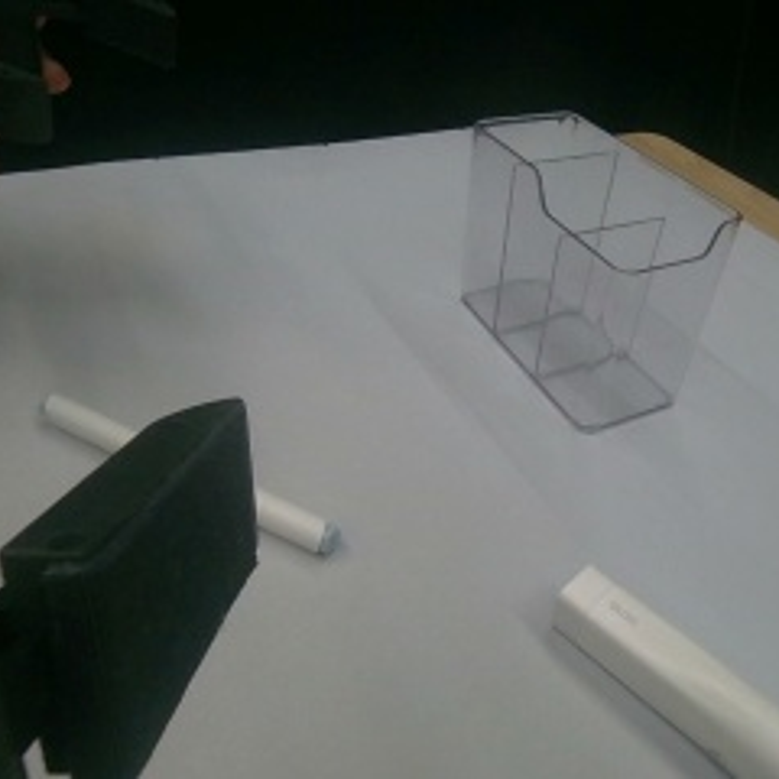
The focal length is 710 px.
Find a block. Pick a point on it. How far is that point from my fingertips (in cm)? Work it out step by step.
Where the fingertips would meet: pixel (513, 430), depth ≈ 11.2 cm
Block: pixel (686, 673), depth ≈ 21.6 cm
Ahead = object depth - fingertip depth = 21.6 - 11.2 = 10.4 cm
Right of the fingertips ≈ 6.2 cm
Down from the fingertips ≈ 8.1 cm
Straight-line distance = sqrt(ahead^2 + right^2 + down^2) = sqrt(10.4^2 + 6.2^2 + 8.1^2) = 14.6 cm
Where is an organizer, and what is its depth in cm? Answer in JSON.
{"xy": [589, 271], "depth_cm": 28.8}
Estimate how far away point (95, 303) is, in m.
0.371
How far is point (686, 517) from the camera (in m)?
0.294
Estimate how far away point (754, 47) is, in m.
1.473
